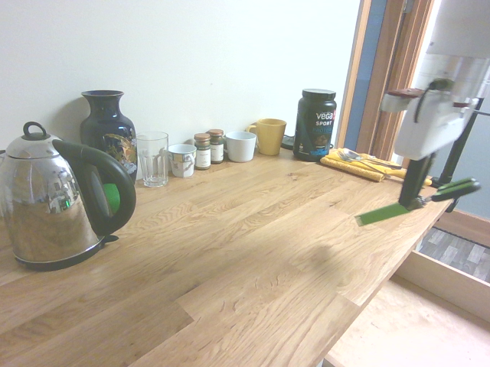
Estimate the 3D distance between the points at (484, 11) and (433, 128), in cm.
13.7
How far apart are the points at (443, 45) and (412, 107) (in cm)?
9.1
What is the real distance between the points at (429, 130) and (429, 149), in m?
0.042
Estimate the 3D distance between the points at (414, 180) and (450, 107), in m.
0.119
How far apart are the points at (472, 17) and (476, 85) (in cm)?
8.0
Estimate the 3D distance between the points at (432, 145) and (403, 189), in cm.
10.0
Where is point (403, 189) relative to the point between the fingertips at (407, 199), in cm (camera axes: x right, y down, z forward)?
-1.3, -1.6, -1.2
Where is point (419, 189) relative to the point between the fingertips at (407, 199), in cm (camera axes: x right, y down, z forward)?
1.1, -1.7, -1.5
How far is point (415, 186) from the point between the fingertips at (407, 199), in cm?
3.6
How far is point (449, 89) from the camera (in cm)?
38.4
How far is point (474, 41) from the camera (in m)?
0.359
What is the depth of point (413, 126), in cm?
37.5
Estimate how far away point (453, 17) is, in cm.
36.4
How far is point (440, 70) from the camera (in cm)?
38.5
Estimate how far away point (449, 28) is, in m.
0.372
